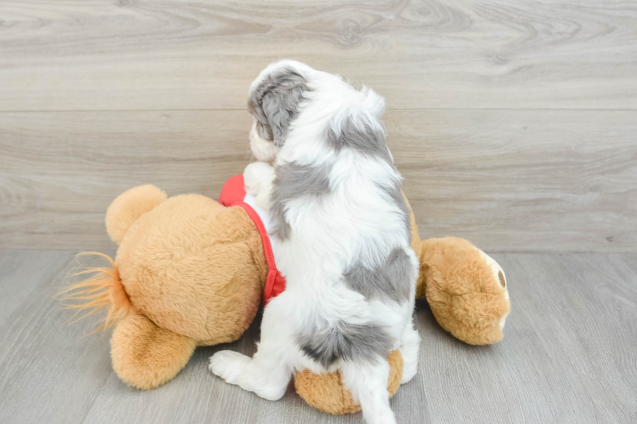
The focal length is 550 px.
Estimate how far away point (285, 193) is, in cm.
45.6
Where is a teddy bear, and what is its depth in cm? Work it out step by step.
Location: (231, 279)
Opposite edges: (72, 286), (507, 302)
Apparent span = √((507 - 72)² + (302 - 286)²) = 435 px
Real span ≈ 40.0 cm
Depth = focal length × real span / apparent span = 550 × 40.0 / 435 = 50.6 cm
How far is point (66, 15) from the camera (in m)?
0.58
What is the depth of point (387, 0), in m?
0.57
